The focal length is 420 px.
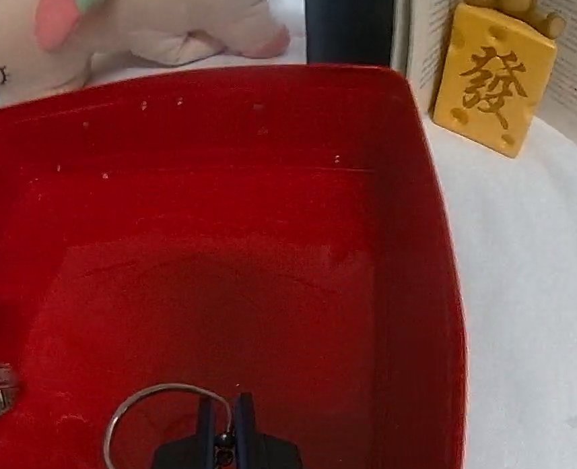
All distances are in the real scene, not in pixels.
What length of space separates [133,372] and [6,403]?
0.069 meters

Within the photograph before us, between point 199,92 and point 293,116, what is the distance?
0.161 feet

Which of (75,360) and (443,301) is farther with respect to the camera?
(75,360)

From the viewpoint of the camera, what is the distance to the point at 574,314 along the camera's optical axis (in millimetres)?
174

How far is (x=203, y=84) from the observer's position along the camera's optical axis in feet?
0.647

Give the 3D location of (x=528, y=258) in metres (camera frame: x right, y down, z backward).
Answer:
(0.130, 0.007, -0.196)

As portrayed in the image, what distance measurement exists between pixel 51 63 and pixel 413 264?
0.303 meters

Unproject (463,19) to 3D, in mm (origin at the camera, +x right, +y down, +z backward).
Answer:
(109, -132, -211)

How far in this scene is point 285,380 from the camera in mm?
162

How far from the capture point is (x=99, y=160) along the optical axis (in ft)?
0.785

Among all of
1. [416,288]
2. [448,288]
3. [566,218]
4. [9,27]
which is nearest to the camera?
[448,288]

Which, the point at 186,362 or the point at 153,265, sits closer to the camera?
the point at 186,362

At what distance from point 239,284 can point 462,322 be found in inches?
4.54

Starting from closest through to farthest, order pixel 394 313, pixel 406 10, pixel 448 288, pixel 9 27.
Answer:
1. pixel 448 288
2. pixel 394 313
3. pixel 406 10
4. pixel 9 27

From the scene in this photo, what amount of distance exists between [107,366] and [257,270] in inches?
3.32

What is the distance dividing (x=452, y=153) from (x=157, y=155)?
0.183m

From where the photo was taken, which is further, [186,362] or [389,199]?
[389,199]

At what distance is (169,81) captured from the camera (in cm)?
19.6

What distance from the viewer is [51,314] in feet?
0.614

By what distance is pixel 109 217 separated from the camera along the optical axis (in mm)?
227

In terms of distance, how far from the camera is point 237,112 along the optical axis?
20.9 centimetres

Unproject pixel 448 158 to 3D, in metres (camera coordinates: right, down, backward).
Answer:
(0.102, -0.050, -0.246)

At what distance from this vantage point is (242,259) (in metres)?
0.202
